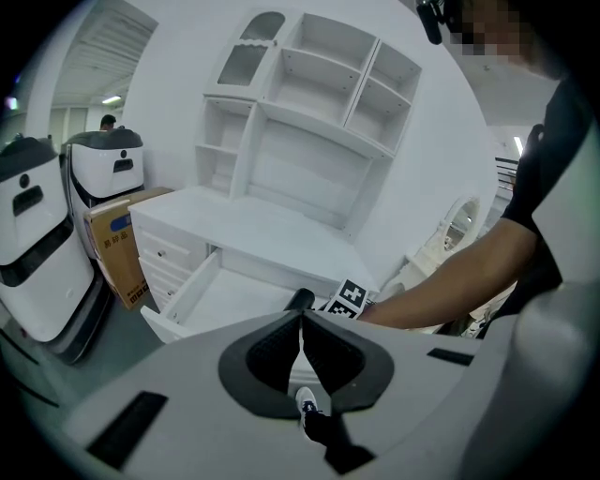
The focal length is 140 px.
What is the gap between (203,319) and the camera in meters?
0.29

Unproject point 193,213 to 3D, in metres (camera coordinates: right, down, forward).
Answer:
(-0.395, -0.102, 0.455)

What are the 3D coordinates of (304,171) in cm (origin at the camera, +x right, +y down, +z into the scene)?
(3.0, -42.2, 81.0)

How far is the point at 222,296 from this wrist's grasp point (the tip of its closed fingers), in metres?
0.37

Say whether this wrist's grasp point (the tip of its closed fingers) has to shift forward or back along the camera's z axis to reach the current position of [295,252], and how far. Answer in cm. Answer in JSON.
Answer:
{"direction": "forward", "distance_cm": 38.0}

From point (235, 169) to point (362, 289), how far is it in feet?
2.28

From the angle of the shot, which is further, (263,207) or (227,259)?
(263,207)

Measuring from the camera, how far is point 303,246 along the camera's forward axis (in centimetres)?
55.0

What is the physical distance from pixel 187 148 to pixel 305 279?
86.1 cm

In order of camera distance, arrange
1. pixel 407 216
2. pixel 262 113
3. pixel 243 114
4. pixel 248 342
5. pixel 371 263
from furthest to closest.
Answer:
pixel 371 263 → pixel 407 216 → pixel 243 114 → pixel 262 113 → pixel 248 342

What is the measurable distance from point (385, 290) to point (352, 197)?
960 millimetres

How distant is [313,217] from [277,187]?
0.981 ft

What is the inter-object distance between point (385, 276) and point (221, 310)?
136.2 centimetres

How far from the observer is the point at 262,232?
521 mm

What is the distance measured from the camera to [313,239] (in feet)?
2.10

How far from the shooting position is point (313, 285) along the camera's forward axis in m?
0.49

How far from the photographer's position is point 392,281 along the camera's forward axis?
1158mm

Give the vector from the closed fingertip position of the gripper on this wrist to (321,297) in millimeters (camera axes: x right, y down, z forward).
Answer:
(76, 169, 413)

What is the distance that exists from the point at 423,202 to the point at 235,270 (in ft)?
4.31

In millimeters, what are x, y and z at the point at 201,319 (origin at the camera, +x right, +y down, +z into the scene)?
(-249, 200, 290)

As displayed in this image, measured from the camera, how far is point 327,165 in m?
0.79

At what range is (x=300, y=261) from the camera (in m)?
0.46

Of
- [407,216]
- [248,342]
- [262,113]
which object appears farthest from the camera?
[407,216]

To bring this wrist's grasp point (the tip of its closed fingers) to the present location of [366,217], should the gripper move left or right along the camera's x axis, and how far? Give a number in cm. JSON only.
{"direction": "right", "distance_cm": 34.9}

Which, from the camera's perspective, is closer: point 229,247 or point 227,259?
point 229,247

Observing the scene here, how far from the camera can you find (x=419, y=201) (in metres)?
0.87

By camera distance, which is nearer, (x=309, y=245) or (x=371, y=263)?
(x=309, y=245)
